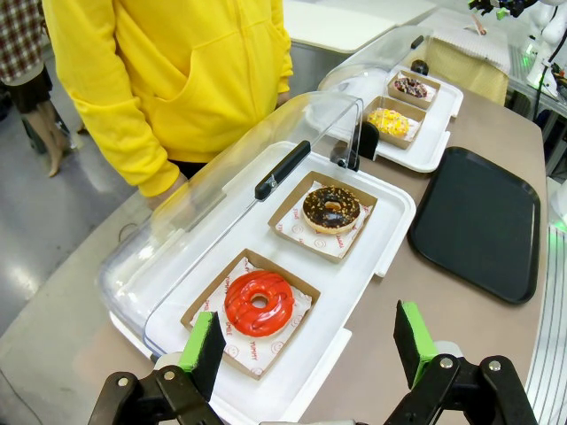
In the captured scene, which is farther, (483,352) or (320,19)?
(320,19)

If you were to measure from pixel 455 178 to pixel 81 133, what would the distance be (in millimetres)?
2779

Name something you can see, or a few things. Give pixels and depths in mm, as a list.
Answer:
- tray [478, 222]: 534 mm
- red donut [259, 302]: 414 mm

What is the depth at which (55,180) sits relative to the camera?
196.5 cm

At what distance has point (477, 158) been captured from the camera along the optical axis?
2.100 ft

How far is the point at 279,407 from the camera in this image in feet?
1.134

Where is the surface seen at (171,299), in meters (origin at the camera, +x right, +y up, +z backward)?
(-0.164, -0.120, -0.440)

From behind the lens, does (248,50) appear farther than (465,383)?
Yes

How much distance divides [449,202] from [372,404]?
1.316 feet

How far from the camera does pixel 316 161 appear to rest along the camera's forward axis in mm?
602

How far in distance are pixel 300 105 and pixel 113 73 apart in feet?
0.972

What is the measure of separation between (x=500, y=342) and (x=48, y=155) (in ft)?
9.774

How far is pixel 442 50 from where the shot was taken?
1066 mm

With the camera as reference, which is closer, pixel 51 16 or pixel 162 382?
pixel 162 382

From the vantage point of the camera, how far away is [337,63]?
3.640ft

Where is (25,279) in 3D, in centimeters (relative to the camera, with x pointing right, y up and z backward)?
(-156.2, -37.5, -146.7)

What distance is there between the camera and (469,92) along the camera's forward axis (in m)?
0.859

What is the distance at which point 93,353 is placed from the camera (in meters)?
0.386
